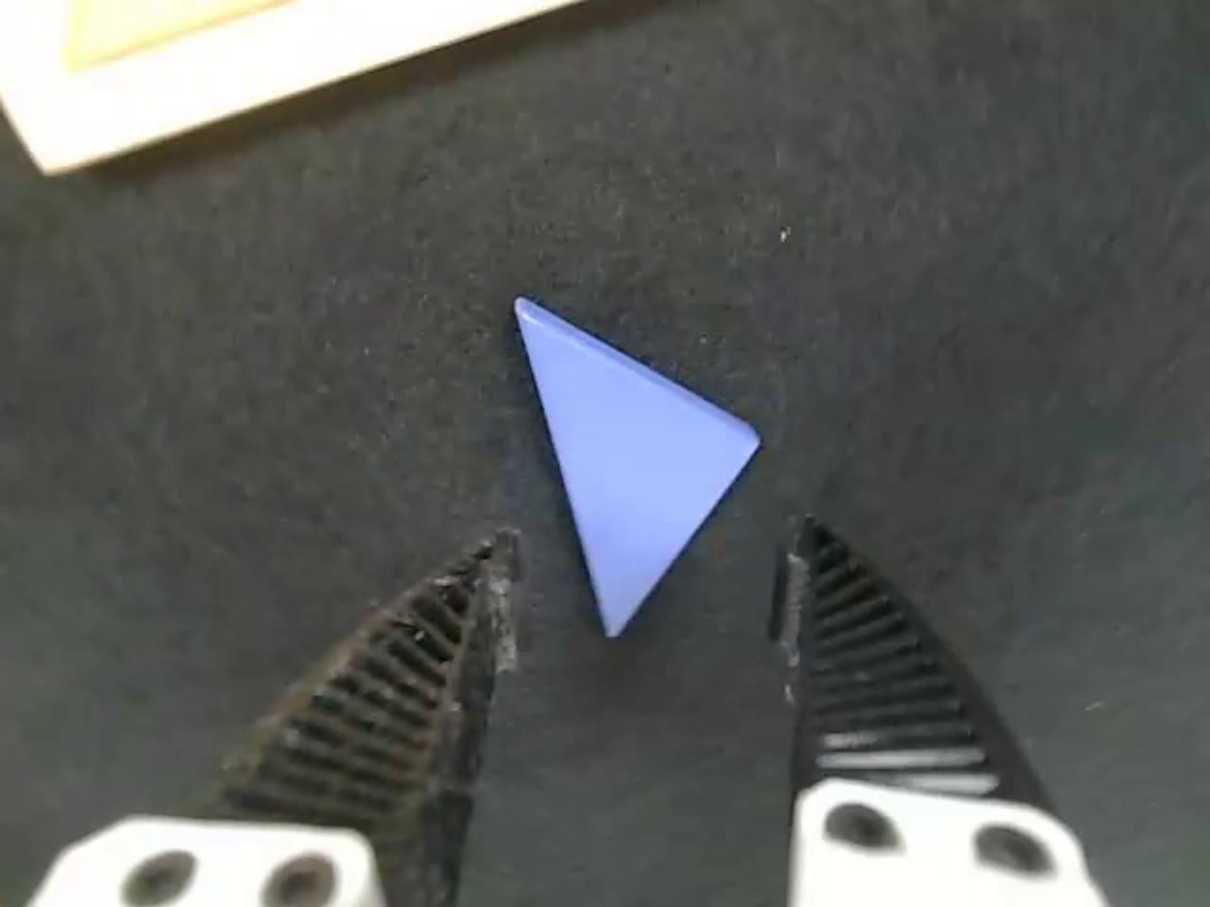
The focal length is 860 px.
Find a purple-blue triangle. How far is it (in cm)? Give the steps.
Location: (634, 460)
Endpoints: (558, 469), (740, 418)
Span in pixels = √((740 - 558)² + (469 - 418)²) = 189 px
Real span ≈ 3.5 cm
Depth = focal length · real span / span in pixels = 860 · 3.5 / 189 = 15.9 cm
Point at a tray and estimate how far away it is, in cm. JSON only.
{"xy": [248, 65], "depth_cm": 12.1}
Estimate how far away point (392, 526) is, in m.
0.16
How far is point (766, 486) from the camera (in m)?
0.17
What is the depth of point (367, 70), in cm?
12.8
